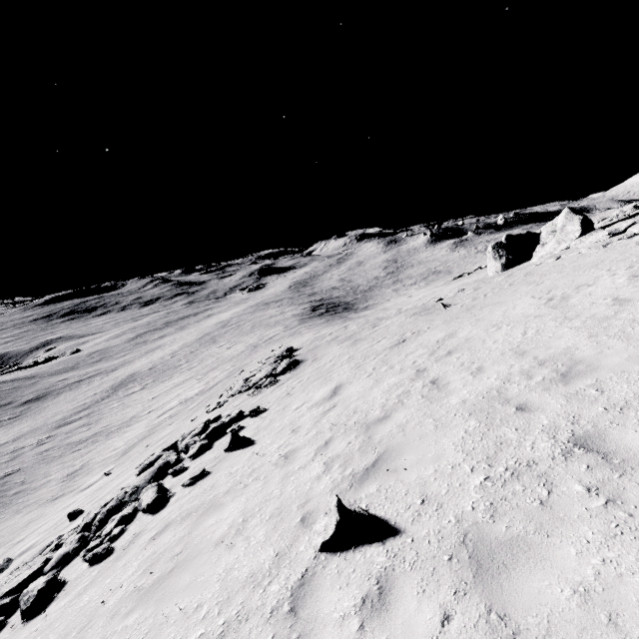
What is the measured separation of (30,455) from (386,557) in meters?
32.1

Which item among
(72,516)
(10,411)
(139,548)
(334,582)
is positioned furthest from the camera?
(10,411)

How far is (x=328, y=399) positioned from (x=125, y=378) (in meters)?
42.4

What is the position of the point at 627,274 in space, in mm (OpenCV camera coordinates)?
(9723, -1434, 10086)

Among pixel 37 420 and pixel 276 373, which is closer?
pixel 276 373

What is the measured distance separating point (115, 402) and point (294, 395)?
2920 cm

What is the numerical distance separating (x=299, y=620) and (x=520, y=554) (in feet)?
8.38

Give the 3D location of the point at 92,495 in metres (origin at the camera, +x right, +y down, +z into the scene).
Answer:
(-11.24, 8.72, 15.80)

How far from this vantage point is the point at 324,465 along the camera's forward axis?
6.72 metres

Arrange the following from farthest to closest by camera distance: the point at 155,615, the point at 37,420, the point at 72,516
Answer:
the point at 37,420, the point at 72,516, the point at 155,615

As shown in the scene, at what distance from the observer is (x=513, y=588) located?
117 inches

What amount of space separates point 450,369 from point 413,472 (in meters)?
4.29

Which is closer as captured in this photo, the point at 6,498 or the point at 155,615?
the point at 155,615

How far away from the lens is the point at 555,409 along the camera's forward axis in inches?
206

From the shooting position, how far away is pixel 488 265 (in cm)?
2536

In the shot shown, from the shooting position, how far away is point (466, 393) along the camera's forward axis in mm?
7023

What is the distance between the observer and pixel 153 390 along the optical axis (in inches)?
1328

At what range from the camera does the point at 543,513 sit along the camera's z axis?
11.6 ft

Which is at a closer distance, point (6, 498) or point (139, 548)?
point (139, 548)

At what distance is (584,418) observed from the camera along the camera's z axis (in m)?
4.76

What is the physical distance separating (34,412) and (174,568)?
160 feet

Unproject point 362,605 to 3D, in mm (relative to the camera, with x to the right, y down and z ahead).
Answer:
(475, 3127, 3492)

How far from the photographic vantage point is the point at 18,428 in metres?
34.9
